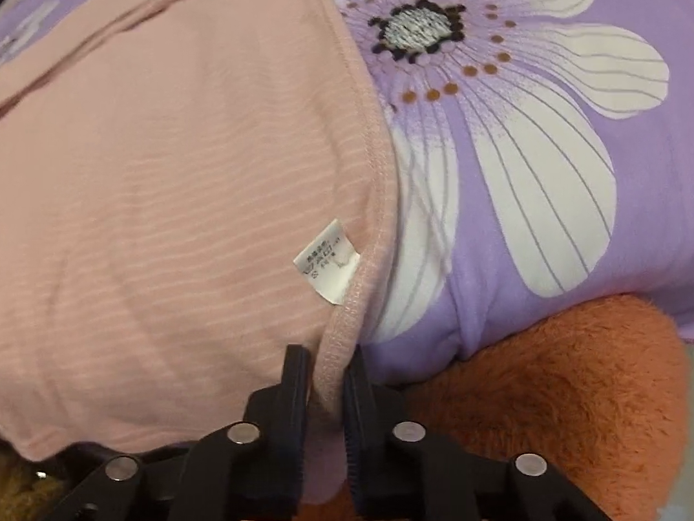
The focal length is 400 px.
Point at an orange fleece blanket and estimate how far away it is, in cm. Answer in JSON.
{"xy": [547, 406], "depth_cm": 11.4}
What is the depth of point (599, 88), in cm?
12.3
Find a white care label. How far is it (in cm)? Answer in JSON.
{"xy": [327, 260], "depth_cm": 12.0}
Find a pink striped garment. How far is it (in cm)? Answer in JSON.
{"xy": [142, 211], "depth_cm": 15.1}
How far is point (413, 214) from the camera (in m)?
0.124
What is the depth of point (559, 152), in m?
0.119
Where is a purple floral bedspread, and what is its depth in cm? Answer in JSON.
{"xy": [547, 6], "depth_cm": 14.8}
